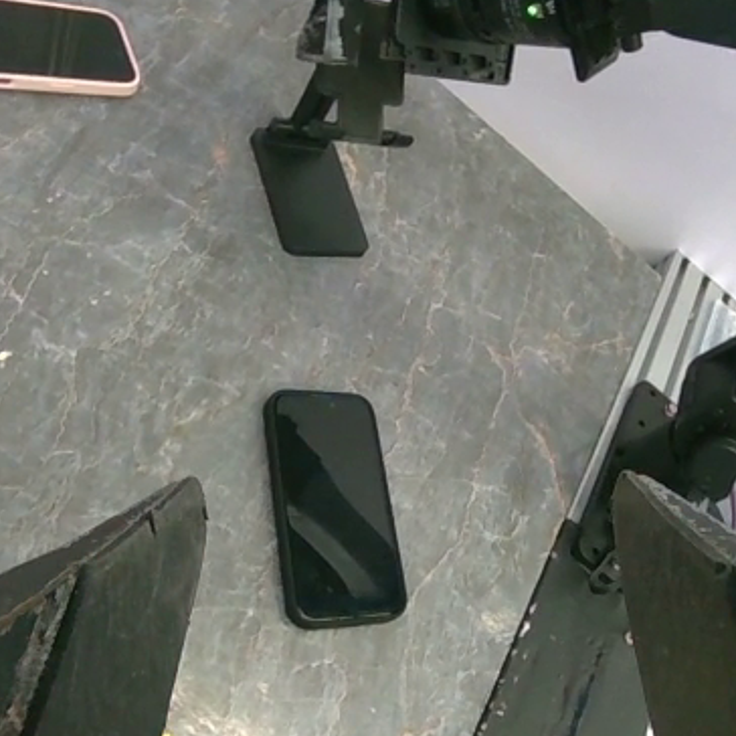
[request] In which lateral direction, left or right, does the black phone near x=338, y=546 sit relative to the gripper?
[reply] Left
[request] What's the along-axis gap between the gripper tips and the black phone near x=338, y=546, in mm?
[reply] 150 millimetres
